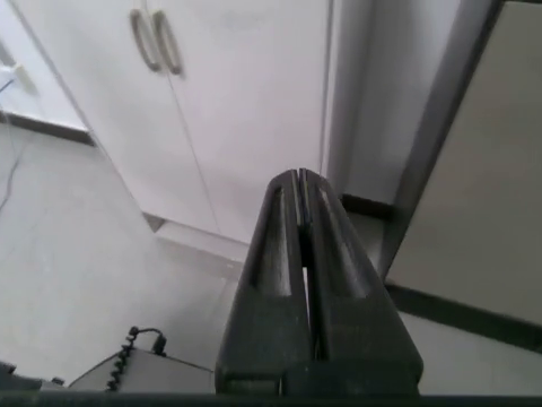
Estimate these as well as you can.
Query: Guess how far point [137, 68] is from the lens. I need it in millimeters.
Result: approx. 639 mm
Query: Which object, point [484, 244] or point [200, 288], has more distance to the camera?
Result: point [200, 288]
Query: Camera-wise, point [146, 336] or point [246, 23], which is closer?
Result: point [246, 23]
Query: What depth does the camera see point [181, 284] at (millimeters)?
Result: approx. 1138 mm
